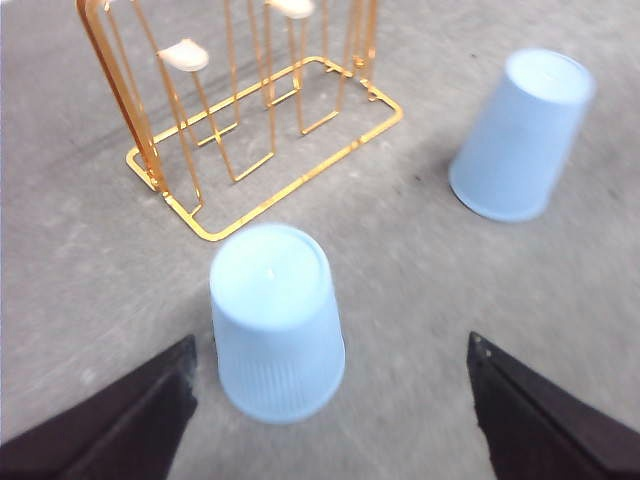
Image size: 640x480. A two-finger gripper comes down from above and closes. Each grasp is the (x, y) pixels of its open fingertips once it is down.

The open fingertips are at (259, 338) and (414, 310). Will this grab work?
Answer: No

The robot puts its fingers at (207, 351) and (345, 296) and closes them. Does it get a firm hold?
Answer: Yes

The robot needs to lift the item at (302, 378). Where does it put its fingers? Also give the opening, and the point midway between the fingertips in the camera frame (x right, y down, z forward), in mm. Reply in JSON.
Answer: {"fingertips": [[195, 332], [352, 303]], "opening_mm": 81, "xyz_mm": [-29, 41, 234]}

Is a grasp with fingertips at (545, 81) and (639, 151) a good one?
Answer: No

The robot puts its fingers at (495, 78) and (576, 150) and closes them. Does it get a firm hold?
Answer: Yes

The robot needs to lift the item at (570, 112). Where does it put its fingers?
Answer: [[473, 98], [589, 139]]

